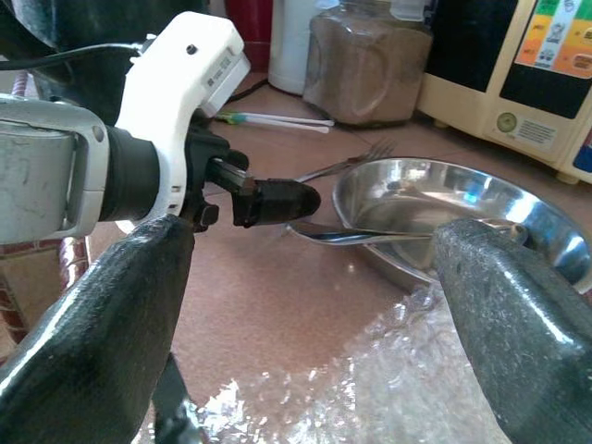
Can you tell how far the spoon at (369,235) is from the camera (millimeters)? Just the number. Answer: 209
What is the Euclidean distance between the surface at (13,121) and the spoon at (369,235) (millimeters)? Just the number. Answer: 165
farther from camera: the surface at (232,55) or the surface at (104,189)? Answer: surface at (232,55)
